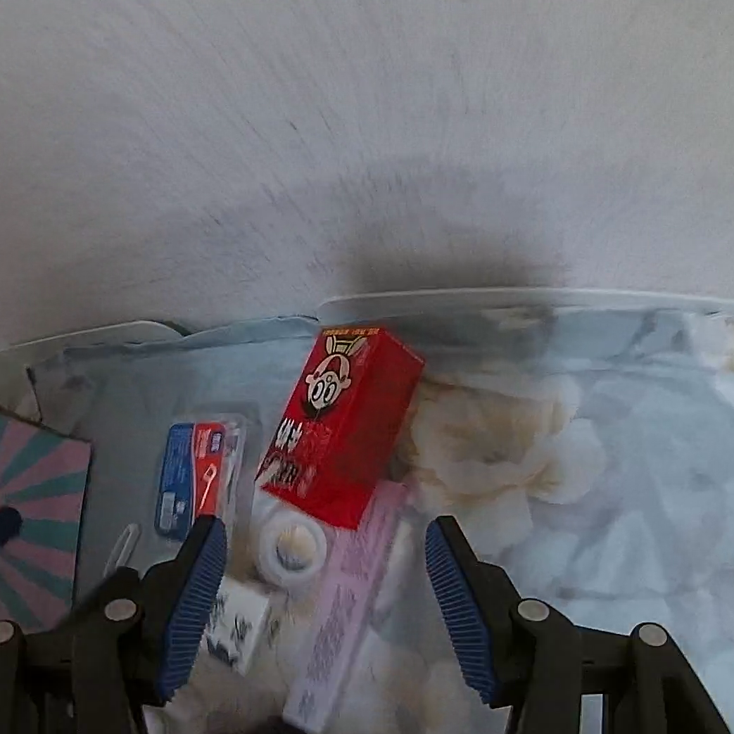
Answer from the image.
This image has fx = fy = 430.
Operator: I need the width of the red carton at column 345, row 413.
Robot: approx. 50 mm
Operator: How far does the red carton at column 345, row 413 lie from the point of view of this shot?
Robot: approx. 172 mm
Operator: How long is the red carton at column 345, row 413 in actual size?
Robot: approx. 81 mm
